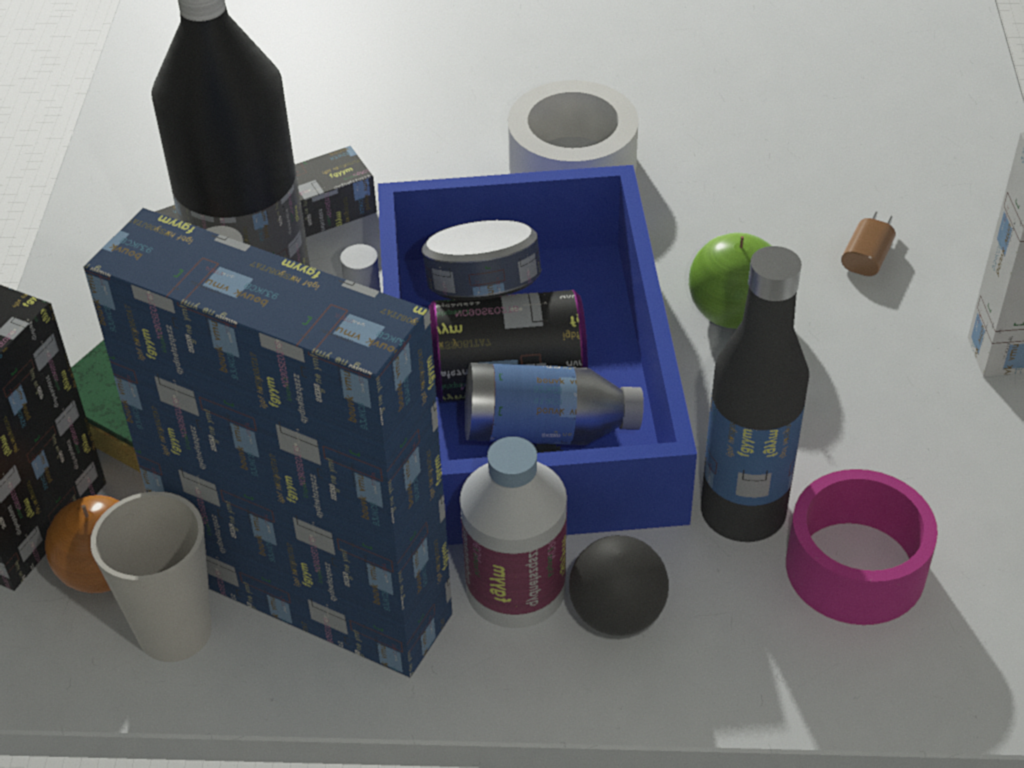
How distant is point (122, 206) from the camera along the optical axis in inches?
54.38

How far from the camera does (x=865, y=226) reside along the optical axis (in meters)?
1.315

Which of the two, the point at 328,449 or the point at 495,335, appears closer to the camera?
the point at 328,449

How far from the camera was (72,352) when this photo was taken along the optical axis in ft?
4.149

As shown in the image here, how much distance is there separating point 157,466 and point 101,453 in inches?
7.19

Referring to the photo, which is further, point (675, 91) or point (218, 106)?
point (675, 91)

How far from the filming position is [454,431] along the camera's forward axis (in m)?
1.198

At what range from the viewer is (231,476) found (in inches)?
39.07

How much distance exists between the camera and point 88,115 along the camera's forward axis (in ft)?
4.814

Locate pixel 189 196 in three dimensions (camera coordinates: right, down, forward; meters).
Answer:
(-0.220, -0.128, 1.128)

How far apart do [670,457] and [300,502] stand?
0.255 m

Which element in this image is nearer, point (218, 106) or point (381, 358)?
point (381, 358)

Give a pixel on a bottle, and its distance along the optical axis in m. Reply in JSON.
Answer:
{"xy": [514, 536], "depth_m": 1.014}

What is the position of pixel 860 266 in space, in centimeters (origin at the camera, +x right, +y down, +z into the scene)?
(27.5, -9.3, 130.1)

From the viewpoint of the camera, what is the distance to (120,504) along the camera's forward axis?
102.8 centimetres

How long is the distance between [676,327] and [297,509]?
1.323ft

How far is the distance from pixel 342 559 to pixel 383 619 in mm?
53

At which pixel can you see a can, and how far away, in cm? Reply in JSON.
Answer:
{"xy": [482, 260], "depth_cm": 117.2}

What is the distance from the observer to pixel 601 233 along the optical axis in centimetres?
132.3
